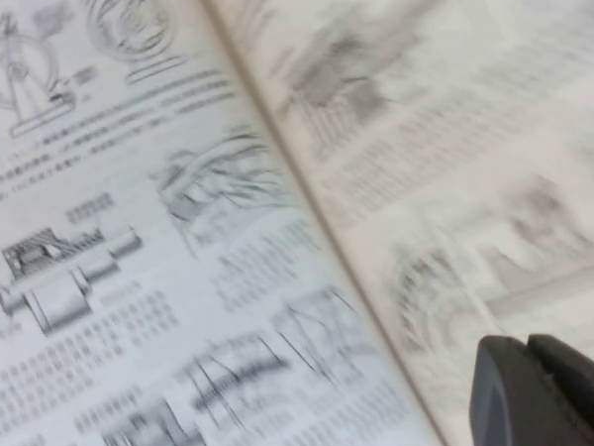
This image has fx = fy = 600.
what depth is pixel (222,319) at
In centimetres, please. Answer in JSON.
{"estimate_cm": 22.8}
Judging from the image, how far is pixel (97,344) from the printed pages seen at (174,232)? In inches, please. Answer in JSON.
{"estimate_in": 2.0}
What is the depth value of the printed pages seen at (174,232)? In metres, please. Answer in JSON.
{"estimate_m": 0.232}
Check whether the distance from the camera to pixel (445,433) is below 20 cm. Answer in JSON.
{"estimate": false}
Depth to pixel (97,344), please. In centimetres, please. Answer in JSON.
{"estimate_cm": 22.3}
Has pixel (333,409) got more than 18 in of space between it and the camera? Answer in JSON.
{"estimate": false}
